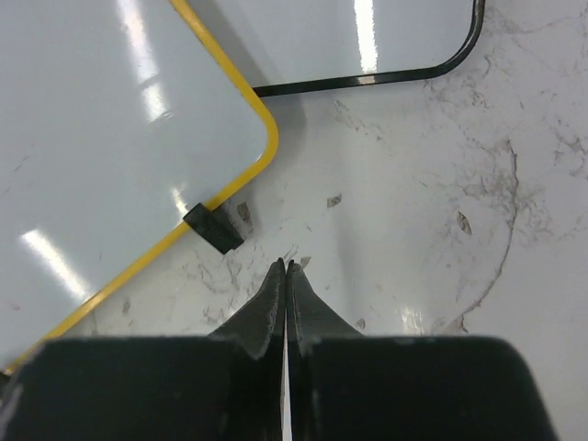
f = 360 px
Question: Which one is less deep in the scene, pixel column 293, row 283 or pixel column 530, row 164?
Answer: pixel column 293, row 283

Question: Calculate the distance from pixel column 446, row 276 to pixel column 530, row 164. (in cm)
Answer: about 7.8 cm

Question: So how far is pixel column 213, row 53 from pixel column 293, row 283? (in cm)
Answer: about 13.1 cm

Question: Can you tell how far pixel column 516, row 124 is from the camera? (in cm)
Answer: about 20.2 cm

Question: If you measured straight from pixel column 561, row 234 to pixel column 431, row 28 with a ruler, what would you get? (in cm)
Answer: about 13.0 cm

